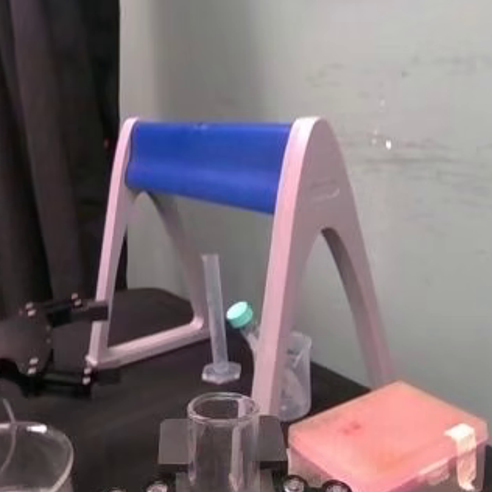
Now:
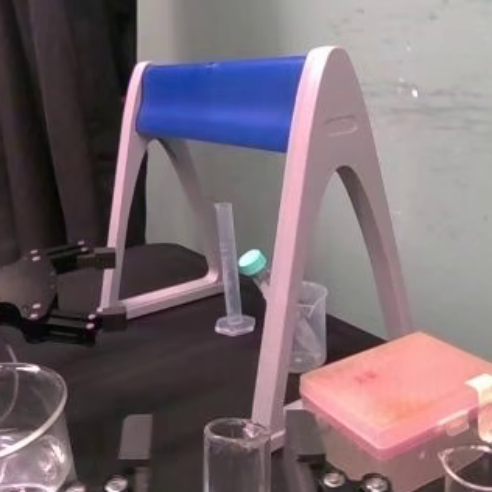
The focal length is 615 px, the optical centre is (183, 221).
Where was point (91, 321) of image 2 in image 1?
[87, 375]
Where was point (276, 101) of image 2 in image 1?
[263, 166]
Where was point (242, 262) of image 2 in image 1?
[229, 314]
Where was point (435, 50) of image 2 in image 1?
[407, 105]
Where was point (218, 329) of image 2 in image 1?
[205, 376]
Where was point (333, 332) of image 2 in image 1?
[317, 379]
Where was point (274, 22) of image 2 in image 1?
[253, 73]
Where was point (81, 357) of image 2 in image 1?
[75, 408]
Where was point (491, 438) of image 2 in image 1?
[469, 485]
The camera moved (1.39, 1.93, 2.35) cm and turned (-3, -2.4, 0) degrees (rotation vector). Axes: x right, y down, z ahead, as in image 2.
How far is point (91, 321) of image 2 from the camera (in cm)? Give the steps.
In image 1: (87, 375)
Lens distortion: small
With the camera's turn undone = (87, 375) rotated by (3, 2.4, 0) degrees = (114, 340)
Disparity in x = 114 − 91 = 23 px
Pixels from centre = 114 − 183 = -69 px
Depth = (focal length × move right − pixels from centre × move ahead) ÷ disparity = (615 × 1.39 − (-69) × 2.35) ÷ 23 = (854.85 − (-162.15)) ÷ 23 = 1017 ÷ 23 = 44.2 cm
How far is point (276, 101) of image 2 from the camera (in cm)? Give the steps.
In image 1: (263, 166)
Lens distortion: small
With the camera's turn undone = (263, 166) rotated by (3, 2.4, 0) degrees = (290, 133)
Disparity in y = 133 − 101 = 32 px
Pixels from centre = 133 − 221 = -88 px
Depth = (focal length × move down − pixels from centre × move ahead) ÷ disparity = (615 × 1.93 − (-88) × 2.35) ÷ 32 = (1186.95 − (-206.8)) ÷ 32 = 1393.75 ÷ 32 = 43.6 cm
